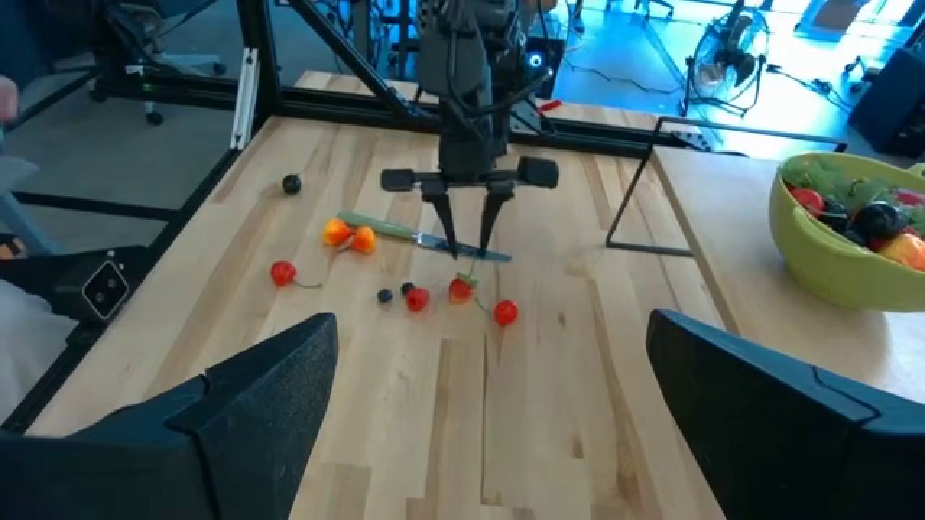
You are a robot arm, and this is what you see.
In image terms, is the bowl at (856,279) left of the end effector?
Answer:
no
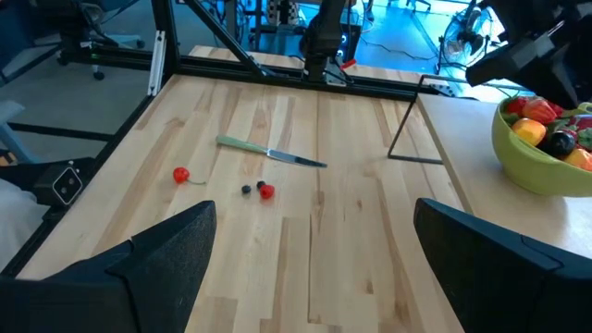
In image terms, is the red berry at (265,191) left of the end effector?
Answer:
yes
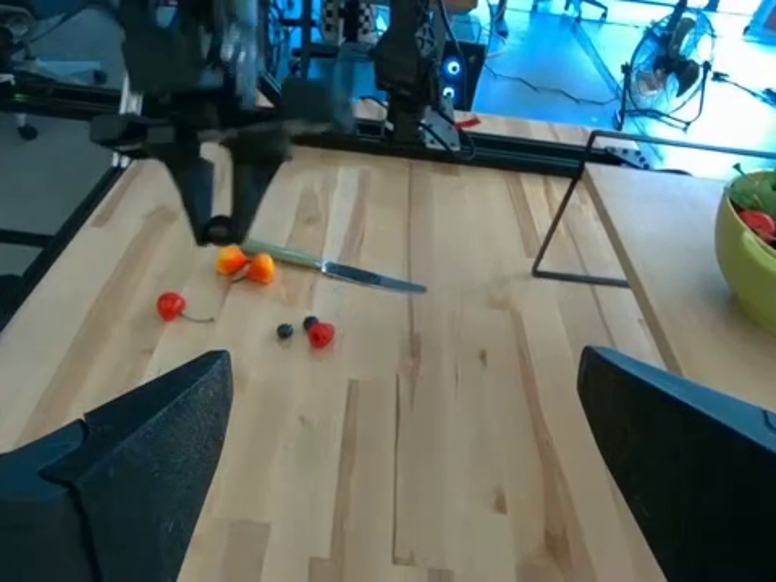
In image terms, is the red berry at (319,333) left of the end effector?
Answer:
yes
